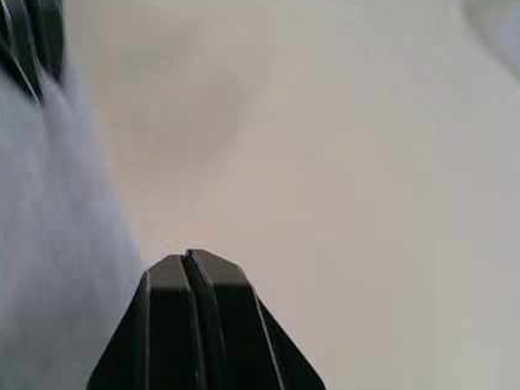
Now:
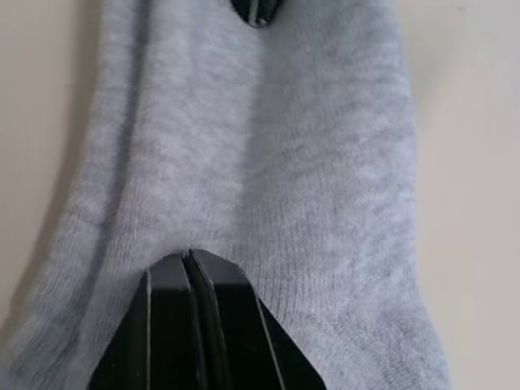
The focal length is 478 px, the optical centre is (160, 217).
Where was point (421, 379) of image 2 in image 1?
hidden
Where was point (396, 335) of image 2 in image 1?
hidden
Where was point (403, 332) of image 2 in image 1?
hidden
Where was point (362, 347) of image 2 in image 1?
hidden
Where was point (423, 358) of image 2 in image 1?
hidden
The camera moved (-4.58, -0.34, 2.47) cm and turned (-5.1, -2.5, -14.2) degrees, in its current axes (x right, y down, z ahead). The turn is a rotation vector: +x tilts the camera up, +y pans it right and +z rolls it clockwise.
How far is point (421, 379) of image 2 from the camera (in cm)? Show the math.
Match in image 1: hidden, so can't triangulate
Depth ~ 9.9 cm
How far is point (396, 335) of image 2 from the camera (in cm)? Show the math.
Match in image 1: hidden, so can't triangulate
Depth ~ 10.2 cm
